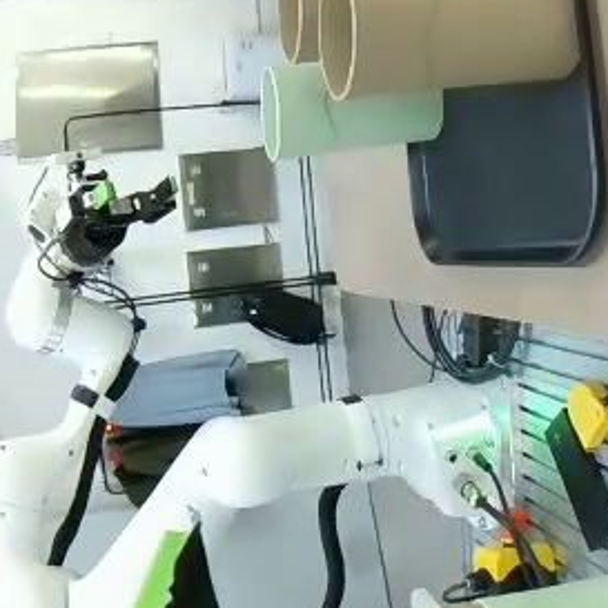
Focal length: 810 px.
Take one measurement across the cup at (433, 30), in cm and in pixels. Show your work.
Real span ≈ 16.7 cm
Opposite edges: (319, 30), (575, 30)
Span in pixels = 575 − 319 = 256 px
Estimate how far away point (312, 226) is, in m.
4.433
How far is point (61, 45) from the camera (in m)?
3.934
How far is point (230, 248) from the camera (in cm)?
427.8
